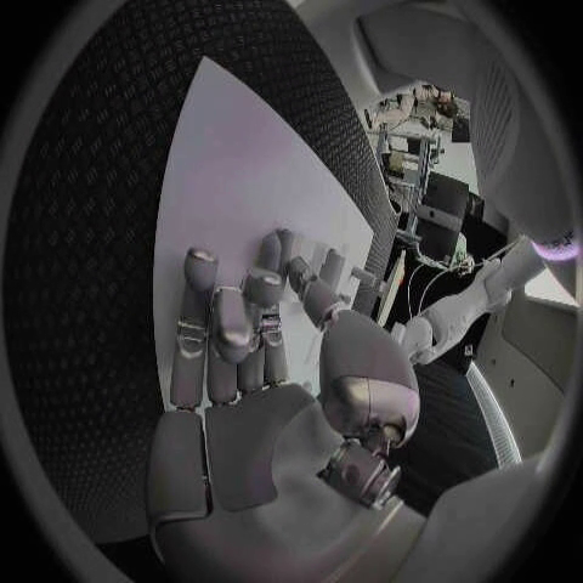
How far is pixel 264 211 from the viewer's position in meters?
0.118

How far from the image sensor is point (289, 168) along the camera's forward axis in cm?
12.1

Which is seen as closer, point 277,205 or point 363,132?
point 277,205

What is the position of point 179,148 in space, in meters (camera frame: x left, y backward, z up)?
(0.059, -0.063, 0.061)

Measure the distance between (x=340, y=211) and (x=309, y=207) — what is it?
0.230ft

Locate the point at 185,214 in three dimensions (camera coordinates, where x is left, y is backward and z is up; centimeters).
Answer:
(5.9, -7.9, 3.5)

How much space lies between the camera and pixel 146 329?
81mm

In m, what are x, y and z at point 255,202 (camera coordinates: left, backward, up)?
(0.023, -0.110, 0.052)

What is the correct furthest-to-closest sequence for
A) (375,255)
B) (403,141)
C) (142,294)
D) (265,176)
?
(403,141)
(375,255)
(265,176)
(142,294)

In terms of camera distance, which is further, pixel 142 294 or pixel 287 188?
pixel 287 188

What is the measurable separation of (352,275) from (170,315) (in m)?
0.270

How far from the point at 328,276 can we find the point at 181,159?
0.153 metres

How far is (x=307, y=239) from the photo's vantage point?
0.481 ft

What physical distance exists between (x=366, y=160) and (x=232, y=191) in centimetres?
24.3

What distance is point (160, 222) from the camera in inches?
2.75

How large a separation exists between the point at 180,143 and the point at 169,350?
0.105m

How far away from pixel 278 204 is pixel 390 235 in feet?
1.861

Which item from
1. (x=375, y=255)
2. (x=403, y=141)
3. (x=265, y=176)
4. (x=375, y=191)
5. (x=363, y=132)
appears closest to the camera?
(x=265, y=176)

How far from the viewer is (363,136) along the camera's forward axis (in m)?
0.196

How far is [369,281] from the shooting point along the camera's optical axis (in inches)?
10.10

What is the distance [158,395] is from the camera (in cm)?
9.6

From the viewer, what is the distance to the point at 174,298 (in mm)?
88
